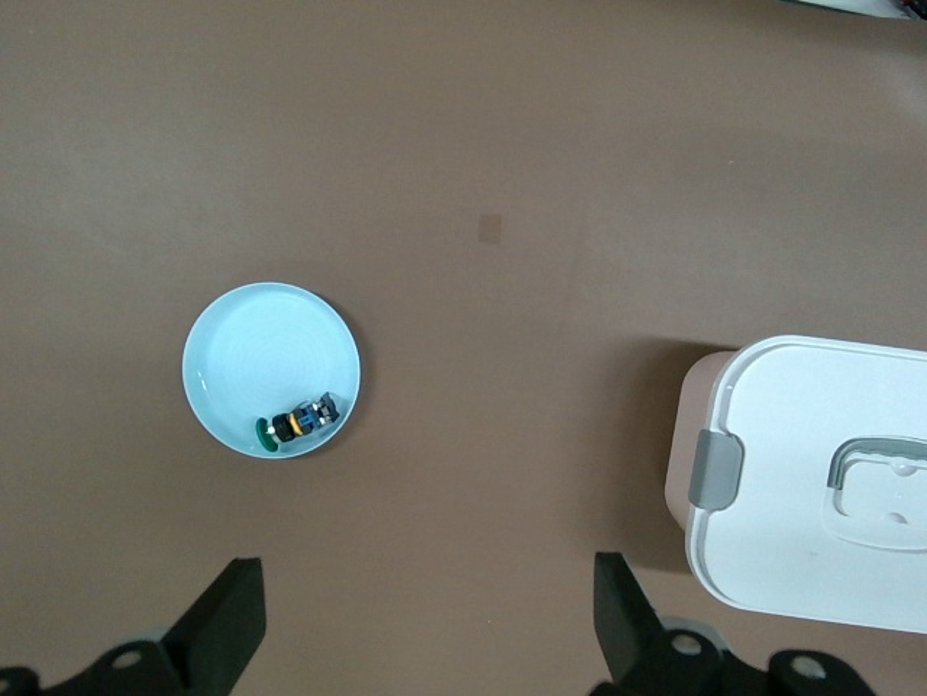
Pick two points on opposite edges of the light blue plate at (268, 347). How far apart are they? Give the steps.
True span ≈ 18.5 cm
Edges: (183, 370), (359, 370)
Span in the image = 359 - 183 = 176 px
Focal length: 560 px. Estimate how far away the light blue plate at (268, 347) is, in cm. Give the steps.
Depth = focal length * true span / span in the image = 560 * 18.5 / 176 = 58.9 cm
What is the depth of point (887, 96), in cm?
58.3
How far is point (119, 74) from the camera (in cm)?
57.2
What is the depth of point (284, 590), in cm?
62.2
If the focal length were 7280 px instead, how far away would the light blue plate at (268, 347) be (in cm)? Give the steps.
Depth = focal length * true span / span in the image = 7280 * 18.5 / 176 = 765.2 cm
